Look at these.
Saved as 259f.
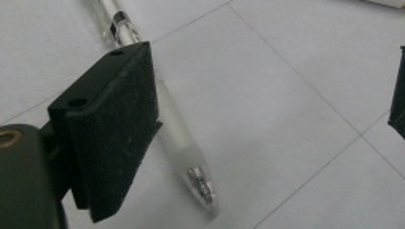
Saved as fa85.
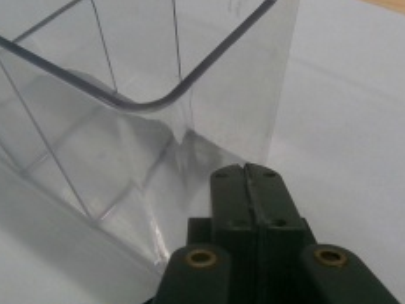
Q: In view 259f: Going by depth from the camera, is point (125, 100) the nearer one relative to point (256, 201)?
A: Yes
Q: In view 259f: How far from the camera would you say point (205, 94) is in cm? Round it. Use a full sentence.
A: The distance from the camera to point (205, 94) comes out to 15 centimetres.
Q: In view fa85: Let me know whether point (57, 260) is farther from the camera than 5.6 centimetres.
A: Yes
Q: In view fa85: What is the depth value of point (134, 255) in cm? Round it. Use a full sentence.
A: In camera coordinates, point (134, 255) has a depth of 14 centimetres.
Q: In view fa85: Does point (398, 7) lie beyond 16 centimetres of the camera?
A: Yes
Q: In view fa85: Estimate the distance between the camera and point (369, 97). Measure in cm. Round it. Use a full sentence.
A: Point (369, 97) is at a depth of 18 centimetres.
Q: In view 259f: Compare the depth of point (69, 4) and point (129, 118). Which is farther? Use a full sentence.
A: Of point (69, 4) and point (129, 118), the one sitting further away is point (69, 4).
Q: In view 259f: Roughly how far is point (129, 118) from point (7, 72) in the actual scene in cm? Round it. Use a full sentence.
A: The distance from point (129, 118) to point (7, 72) is 9 centimetres.
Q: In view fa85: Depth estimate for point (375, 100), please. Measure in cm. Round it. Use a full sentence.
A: Along the camera's viewing axis, point (375, 100) is 18 centimetres out.
